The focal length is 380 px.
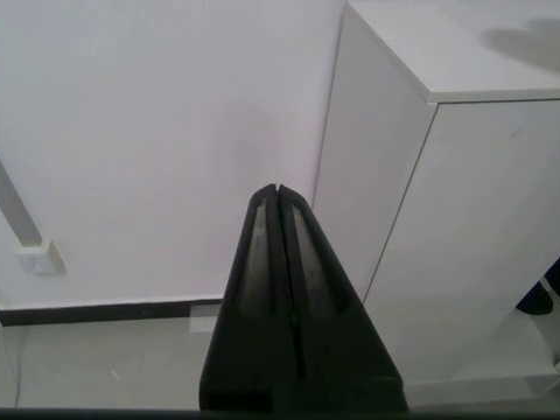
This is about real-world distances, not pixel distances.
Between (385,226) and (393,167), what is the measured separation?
0.197ft

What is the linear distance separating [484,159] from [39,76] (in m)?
0.506

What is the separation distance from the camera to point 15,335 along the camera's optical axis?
2.626 ft

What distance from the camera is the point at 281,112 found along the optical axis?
54.7 cm

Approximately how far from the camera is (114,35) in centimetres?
44.6

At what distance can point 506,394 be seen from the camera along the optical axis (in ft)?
2.674

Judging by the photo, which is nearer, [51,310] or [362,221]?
[362,221]

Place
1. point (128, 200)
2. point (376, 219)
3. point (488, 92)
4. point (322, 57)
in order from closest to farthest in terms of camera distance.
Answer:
point (488, 92) → point (376, 219) → point (322, 57) → point (128, 200)

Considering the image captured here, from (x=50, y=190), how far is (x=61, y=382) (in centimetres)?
43.1

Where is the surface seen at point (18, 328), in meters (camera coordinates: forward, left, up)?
(0.810, 0.592, -0.268)

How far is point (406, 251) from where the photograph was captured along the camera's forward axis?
0.387 meters

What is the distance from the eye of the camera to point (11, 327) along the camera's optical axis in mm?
811

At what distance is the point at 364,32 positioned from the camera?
0.395 meters

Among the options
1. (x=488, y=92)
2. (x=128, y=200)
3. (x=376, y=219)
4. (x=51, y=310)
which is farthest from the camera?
(x=51, y=310)

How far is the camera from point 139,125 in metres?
0.529

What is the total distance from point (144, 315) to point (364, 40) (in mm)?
720

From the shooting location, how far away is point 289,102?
1.763 feet

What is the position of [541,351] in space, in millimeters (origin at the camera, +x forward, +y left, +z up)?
(758, -490, -267)

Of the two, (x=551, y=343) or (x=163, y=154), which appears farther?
(x=551, y=343)

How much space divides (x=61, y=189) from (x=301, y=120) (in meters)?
0.392

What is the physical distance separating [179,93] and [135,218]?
250mm

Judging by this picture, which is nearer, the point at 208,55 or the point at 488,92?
the point at 488,92

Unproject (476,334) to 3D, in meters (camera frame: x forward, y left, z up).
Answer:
(0.581, -0.285, -0.181)
